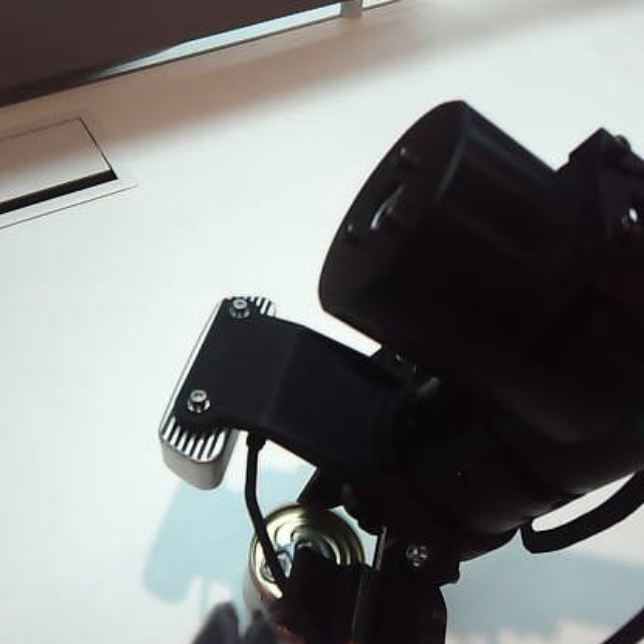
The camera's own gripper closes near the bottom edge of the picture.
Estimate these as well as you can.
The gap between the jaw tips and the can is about 9.6 inches.
